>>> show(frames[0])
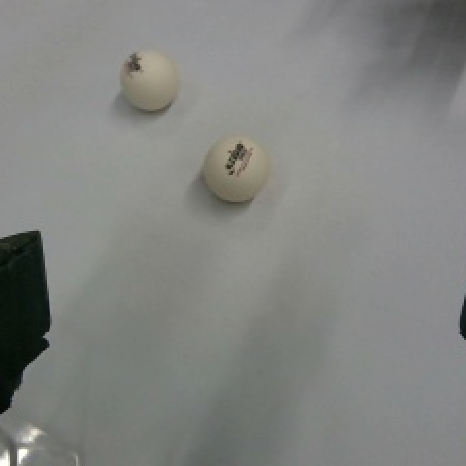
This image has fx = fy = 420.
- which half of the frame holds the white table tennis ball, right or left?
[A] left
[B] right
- [A]
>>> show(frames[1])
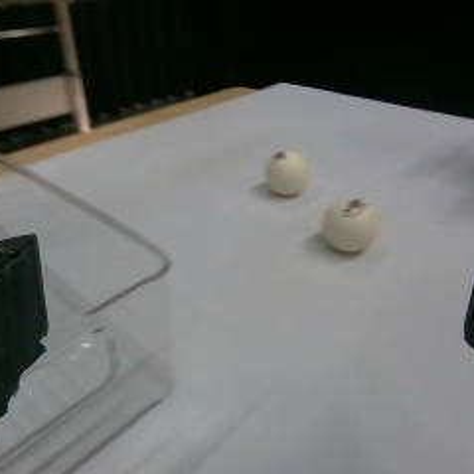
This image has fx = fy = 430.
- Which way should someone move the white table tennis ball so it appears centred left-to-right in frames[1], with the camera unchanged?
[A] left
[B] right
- [A]
